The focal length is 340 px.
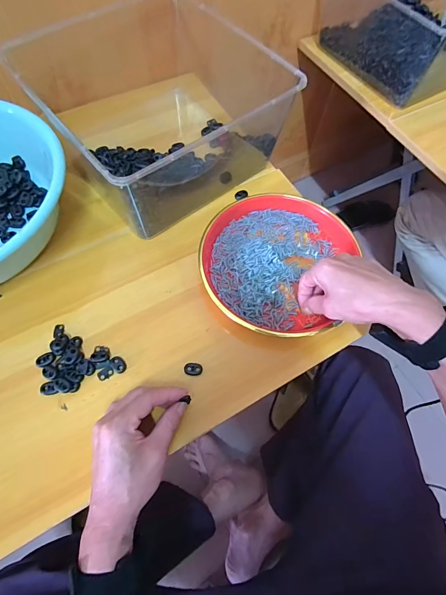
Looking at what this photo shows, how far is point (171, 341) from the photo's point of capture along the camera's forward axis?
424mm

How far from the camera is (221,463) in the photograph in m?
0.687

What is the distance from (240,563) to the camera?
59.0cm

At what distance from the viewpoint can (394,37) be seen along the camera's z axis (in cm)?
65.2

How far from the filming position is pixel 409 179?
830mm

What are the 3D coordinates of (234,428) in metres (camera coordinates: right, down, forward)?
(0.028, 0.314, 0.816)

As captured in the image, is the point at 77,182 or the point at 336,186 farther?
the point at 336,186

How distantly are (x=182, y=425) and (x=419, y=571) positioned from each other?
0.327m

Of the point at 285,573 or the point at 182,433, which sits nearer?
the point at 182,433

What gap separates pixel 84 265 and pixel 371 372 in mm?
479

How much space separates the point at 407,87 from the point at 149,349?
0.615 meters

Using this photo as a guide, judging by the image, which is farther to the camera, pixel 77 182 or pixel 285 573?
pixel 77 182

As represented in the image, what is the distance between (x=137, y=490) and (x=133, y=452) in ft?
0.107

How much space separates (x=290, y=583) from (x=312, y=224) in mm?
459

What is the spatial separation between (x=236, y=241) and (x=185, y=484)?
56.3 cm

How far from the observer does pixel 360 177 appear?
1074mm

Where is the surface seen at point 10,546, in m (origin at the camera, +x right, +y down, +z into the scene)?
(-0.206, 0.241, 0.330)

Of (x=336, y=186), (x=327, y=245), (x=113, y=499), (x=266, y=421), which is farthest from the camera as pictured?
(x=336, y=186)

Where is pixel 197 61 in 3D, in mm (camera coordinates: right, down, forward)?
(-47, -439, 633)

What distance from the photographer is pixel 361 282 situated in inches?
13.82

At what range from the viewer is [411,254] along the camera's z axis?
2.678ft

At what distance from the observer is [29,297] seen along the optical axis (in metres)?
0.445

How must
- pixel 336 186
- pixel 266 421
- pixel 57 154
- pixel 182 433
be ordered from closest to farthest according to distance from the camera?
pixel 182 433 → pixel 57 154 → pixel 266 421 → pixel 336 186
